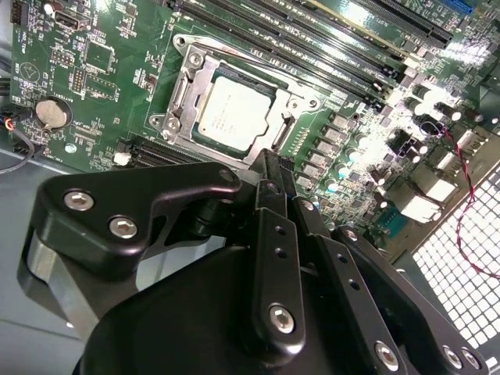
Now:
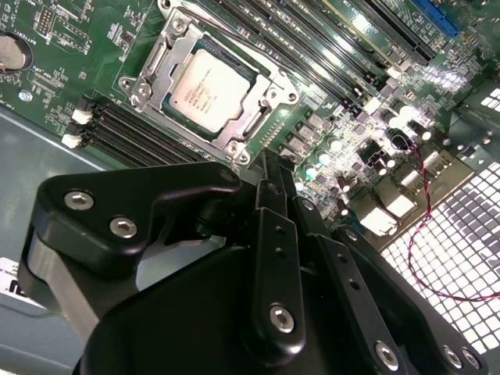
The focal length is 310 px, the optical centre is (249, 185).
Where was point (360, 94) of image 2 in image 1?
[380, 88]
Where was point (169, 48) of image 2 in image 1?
[190, 81]
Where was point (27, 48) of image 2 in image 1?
[66, 107]
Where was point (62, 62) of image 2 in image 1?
[97, 112]
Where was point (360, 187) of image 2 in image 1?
[395, 177]
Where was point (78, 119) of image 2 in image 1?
[119, 161]
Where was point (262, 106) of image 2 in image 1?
[285, 118]
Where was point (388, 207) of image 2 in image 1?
[428, 193]
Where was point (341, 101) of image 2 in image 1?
[362, 99]
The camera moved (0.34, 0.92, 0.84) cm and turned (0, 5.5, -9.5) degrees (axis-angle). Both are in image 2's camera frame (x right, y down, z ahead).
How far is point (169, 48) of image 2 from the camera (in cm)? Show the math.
Match in image 1: (190, 81)
Lens distortion: small
Corrected for the turn = (190, 81) rotated by (0, -5.5, 9.5) degrees = (177, 68)
Parallax in y = 68 − 48 = 20 px
Pixels from centre = 68 − 185 = -117 px
Depth = (focal length × move down − pixels from centre × move ahead) / parallax = (310 × 0.92 − (-117) × 0.84) / 20 = (285.2 − (-98.28)) / 20 = 383.48 / 20 = 19.2 cm
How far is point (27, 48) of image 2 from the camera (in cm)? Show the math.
Match in image 1: (66, 107)
Lens distortion: small
Corrected for the turn = (66, 107) rotated by (0, -5.5, 9.5) degrees = (40, 69)
Parallax in y = 69 − 48 = 21 px
Pixels from centre = 69 − 185 = -116 px
Depth = (focal length × move down − pixels from centre × move ahead) / parallax = (310 × 0.92 − (-116) × 0.84) / 21 = (285.2 − (-97.44)) / 21 = 382.64 / 21 = 18.2 cm
